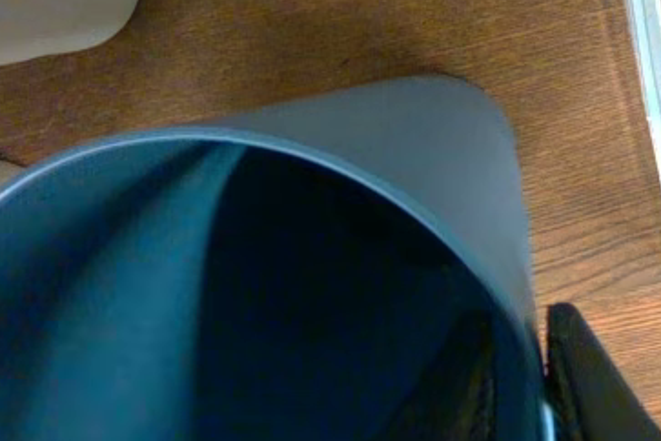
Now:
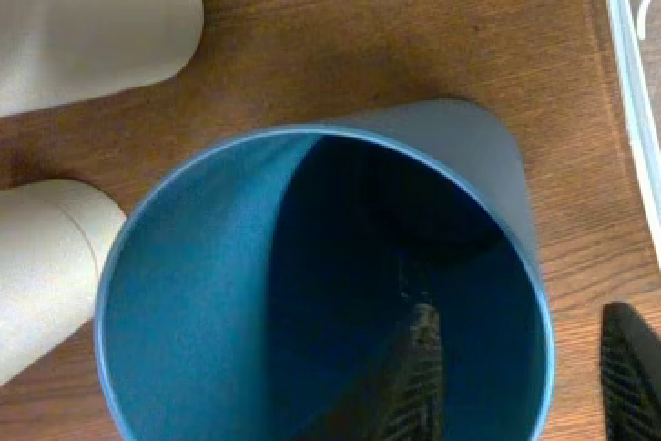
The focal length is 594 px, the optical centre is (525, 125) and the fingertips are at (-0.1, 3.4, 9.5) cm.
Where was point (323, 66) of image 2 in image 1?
[283, 27]
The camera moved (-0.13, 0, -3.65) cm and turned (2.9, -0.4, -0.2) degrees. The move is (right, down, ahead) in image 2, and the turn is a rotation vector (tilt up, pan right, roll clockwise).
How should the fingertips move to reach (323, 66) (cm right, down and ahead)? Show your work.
Same point in image 1: (283, 27)
Lens distortion: small
Corrected for the turn = (283, 27) rotated by (-2.9, 0.4, 0.2) degrees = (290, 57)
Disparity in x = 290 − 323 = -33 px
Pixels from centre = 290 − 525 = -235 px
Depth = (focal length × move right − pixels from centre × move ahead) / disparity = (594 × (-0.13) − (-235) × (-3.65)) / (-33) = (-77.22 − 857.75) / (-33) = -934.97 / (-33) = 28.3 cm
Right of the camera = (x − centre x) × depth / focal length = (323 − 525) × 28.3 / 594 = -9.6 cm
Down from the camera = (y − centre y) × depth / focal length = (66 − 125) × 28.3 / 594 = -2.8 cm
Offset = (right, down, depth) − fingertips = (-9.6, -2.8, 28.3) − (-0.1, 3.4, 9.5) = (-9.5, -6.2, 18.8) cm
If I closed now, would that point be between the fingertips? no
